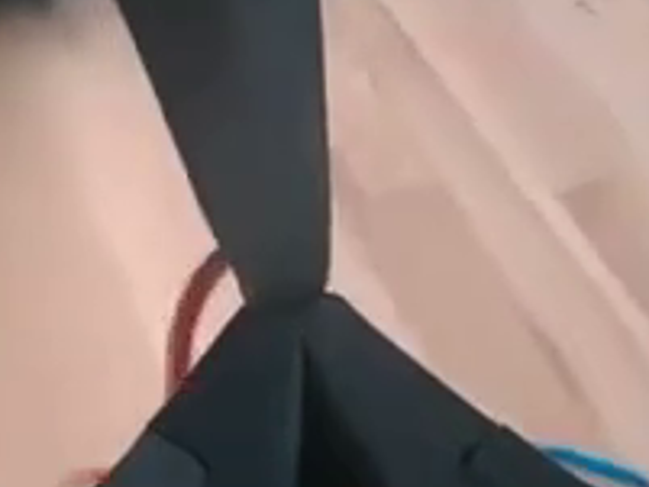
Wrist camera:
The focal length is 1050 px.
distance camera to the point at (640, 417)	0.419 m.
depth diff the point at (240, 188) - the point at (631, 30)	-0.422 m.
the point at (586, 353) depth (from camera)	0.428 m.
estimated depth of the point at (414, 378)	0.087 m.
